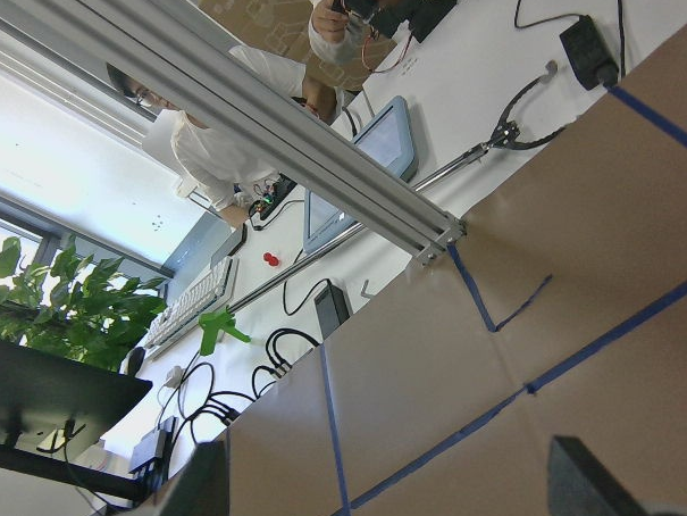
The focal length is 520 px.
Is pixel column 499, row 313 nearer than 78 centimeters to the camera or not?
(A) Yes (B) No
(A)
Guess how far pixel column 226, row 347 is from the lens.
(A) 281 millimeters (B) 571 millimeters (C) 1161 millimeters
(C)
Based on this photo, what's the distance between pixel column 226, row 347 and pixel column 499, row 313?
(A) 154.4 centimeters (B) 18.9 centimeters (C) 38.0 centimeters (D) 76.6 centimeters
(D)
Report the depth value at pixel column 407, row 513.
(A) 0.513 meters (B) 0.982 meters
(A)
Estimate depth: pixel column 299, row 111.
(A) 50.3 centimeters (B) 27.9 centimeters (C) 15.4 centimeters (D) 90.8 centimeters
(A)
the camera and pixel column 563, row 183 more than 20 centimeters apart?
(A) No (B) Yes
(B)
